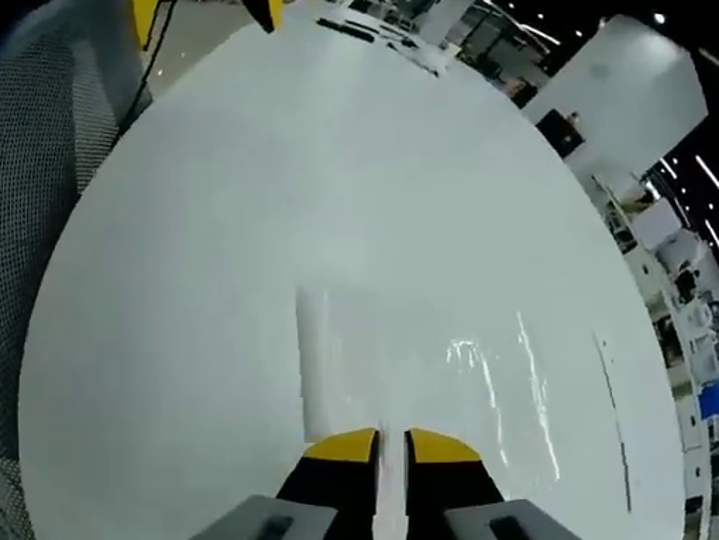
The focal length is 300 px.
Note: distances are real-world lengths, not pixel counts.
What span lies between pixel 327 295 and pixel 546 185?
2.101 ft

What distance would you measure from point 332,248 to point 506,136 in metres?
0.69

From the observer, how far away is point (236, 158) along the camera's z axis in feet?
0.71

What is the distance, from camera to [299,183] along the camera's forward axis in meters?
0.23

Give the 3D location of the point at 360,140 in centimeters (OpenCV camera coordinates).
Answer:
(-0.2, -14.2, 30.3)

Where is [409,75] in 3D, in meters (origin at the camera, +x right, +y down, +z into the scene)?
(0.103, -0.451, 0.573)

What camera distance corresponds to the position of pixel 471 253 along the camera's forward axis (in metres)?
0.28

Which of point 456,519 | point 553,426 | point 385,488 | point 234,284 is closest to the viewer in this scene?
point 456,519

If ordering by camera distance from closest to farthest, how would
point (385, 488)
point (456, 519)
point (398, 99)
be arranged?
point (456, 519)
point (385, 488)
point (398, 99)

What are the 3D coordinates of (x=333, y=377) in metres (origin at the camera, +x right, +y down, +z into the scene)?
(-0.015, 0.060, 0.159)

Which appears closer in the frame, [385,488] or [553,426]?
[385,488]

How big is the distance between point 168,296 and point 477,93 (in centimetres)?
106.4

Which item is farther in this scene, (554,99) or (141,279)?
(554,99)

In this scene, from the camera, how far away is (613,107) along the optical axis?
154.0 cm

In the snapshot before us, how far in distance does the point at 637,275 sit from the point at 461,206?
7.223 feet

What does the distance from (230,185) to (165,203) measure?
51 millimetres

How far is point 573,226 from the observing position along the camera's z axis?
0.53 meters

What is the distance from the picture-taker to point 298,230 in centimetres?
20.4

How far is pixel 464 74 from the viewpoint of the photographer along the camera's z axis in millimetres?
1019

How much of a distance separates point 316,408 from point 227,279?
0.289 feet

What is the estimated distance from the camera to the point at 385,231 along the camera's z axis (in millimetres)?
240

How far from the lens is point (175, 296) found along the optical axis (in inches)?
5.65
